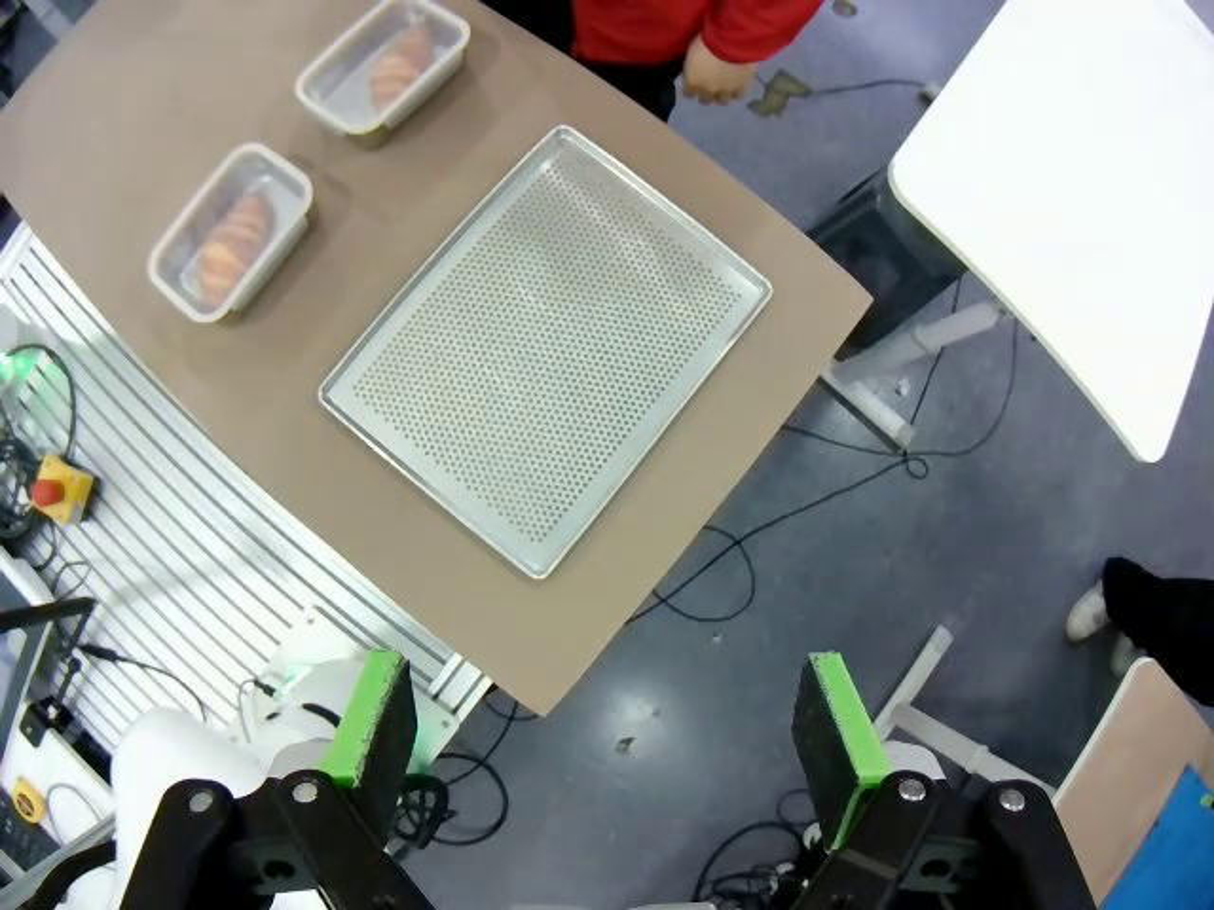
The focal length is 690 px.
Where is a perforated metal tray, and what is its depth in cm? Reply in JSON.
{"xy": [528, 364], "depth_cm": 70.2}
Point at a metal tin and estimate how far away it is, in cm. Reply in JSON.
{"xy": [251, 171], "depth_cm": 65.7}
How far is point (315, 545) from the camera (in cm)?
80.8
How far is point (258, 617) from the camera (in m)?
0.796
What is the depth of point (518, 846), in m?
1.560
